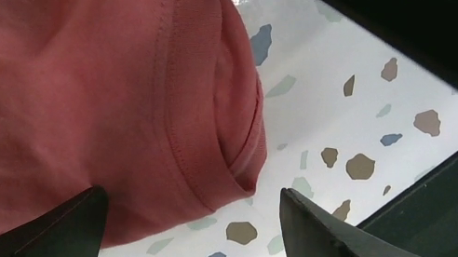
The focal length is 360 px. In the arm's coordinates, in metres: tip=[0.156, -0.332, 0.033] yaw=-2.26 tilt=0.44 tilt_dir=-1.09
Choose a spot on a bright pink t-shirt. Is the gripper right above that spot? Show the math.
Bright pink t-shirt: pixel (80, 60)
Spot straight below the gripper: (191, 194)
Gap right in the image ≈ -0.036 m
Gap up in the image ≈ 0.057 m
Image right, in the arm's axes = (cos(yaw), sin(yaw)) = (cos(-2.26), sin(-2.26)) = (-0.636, -0.772)
Image up, in the arm's axes = (-sin(yaw), cos(yaw)) = (0.772, -0.636)
Move = gap right × image right + gap up × image up = -0.036 × (-0.636, -0.772) + 0.057 × (0.772, -0.636) = (0.067, -0.008) m
Goal = tip + move = (0.156, -0.332) + (0.067, -0.008) = (0.223, -0.340) m
Length of the move = √(0.067² + (-0.008)²) = 0.067 m
Lined up (within 0.02 m)? 0.067 ≥ 0.02, so no
